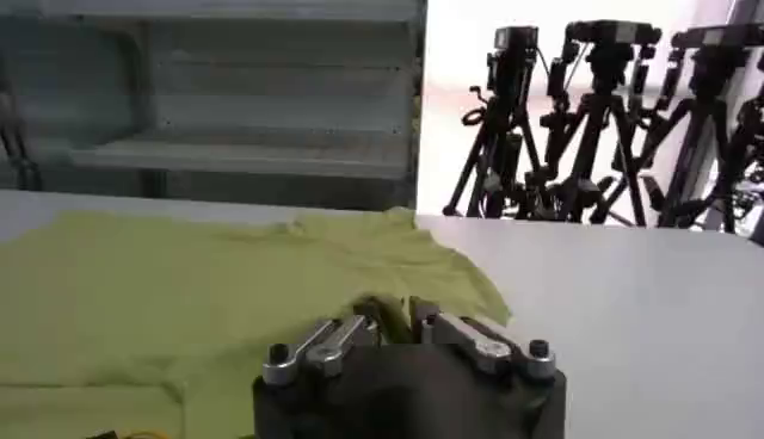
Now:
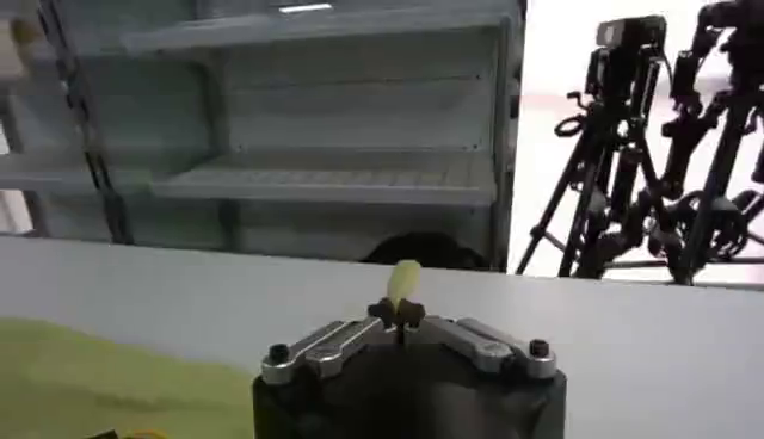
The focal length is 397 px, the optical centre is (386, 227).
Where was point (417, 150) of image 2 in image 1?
[341, 133]
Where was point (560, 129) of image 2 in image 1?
[466, 119]
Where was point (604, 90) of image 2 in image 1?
[497, 86]
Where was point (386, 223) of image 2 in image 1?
[312, 200]
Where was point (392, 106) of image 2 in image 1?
[318, 90]
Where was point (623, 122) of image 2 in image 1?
[511, 113]
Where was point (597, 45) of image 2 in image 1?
[494, 48]
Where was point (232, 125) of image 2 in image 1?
[158, 100]
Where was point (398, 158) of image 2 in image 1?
[323, 138]
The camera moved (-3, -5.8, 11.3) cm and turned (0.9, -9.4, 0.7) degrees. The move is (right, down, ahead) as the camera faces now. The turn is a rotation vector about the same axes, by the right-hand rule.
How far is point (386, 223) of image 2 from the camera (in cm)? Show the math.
In image 1: (312, 200)
Lens distortion: small
Without the rotation = (312, 200) rotated by (-0.9, 9.4, -0.7) degrees = (378, 207)
Parallax in y = 207 - 223 = -16 px
Pixels from centre = 207 - 227 = -20 px
Depth = (focal length * move down - pixels from centre * move ahead) / parallax = (397 * (-5.8) - (-20) * 11.3) / (-16) = (-2302.6 - (-226)) / (-16) = -2076.6 / (-16) = 129.8 cm
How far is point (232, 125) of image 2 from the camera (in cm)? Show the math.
In image 1: (158, 100)
Lens distortion: small
Without the rotation = (158, 100) rotated by (-0.9, 9.4, -0.7) degrees = (237, 118)
Parallax in y = 118 - 125 = -7 px, too small to triangulate
Depth by eye ≈ 133.1 cm
